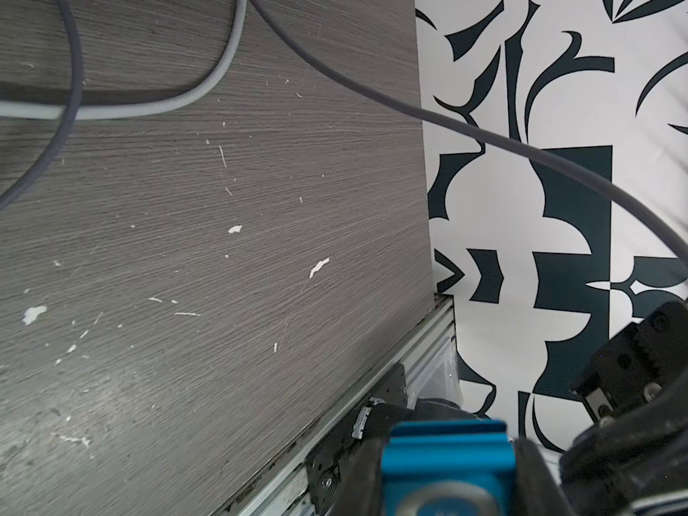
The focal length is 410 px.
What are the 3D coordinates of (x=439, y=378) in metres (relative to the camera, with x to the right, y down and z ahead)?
(0.179, 0.206, 0.734)

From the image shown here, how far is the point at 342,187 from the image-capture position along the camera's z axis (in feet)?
1.617

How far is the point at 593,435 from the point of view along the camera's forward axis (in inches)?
3.64

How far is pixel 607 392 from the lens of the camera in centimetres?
15.6

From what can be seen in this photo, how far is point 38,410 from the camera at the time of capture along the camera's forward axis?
11.13 inches

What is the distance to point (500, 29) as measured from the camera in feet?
1.976

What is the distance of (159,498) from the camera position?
1.126ft

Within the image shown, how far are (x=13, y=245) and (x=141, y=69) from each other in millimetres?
127

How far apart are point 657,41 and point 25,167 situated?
685 millimetres

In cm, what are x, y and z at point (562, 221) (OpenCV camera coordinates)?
(36.6, -5.8, 61.6)

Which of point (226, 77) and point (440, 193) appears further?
point (440, 193)

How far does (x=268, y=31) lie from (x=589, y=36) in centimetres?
46.5

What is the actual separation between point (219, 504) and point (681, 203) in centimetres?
66.4

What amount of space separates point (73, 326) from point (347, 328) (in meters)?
0.283

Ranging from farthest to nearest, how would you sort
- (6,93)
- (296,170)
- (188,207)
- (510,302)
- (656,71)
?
1. (510,302)
2. (656,71)
3. (296,170)
4. (188,207)
5. (6,93)

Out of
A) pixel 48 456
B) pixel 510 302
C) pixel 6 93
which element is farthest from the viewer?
pixel 510 302

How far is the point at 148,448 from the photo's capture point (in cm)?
33.3

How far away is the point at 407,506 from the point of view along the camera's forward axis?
0.262 feet

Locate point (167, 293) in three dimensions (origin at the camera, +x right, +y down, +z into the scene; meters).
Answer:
(-0.121, 0.023, 0.336)

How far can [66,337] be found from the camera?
0.290 m

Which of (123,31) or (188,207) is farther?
(188,207)

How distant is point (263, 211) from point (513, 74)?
1.535 feet

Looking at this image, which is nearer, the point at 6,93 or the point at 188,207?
the point at 6,93
